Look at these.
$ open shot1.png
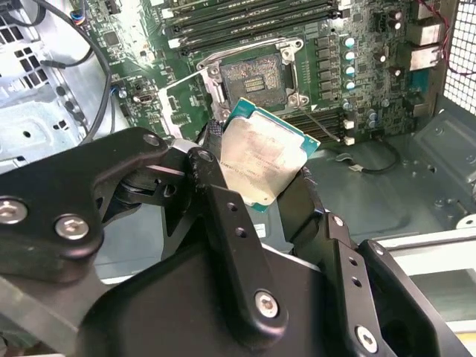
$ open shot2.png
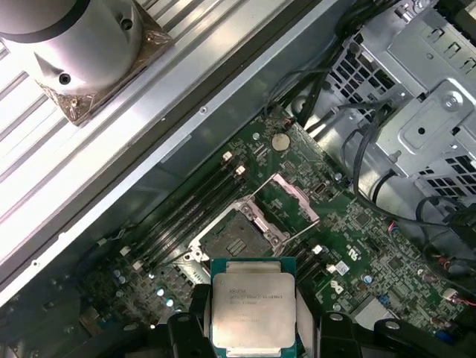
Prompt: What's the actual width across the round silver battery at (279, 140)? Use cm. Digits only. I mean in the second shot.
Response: 2.1

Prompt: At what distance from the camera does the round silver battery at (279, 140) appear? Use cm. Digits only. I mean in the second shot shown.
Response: 32.4

